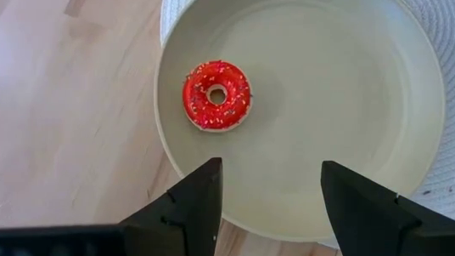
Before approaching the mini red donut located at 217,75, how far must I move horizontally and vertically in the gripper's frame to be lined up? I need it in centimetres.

left 3.3 cm, then up 2.3 cm

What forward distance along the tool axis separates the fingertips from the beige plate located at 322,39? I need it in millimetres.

127 mm

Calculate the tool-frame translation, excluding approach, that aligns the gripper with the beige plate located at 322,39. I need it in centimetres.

right 4.5 cm, then up 4.4 cm

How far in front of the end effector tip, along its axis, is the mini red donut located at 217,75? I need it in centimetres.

9.1 cm

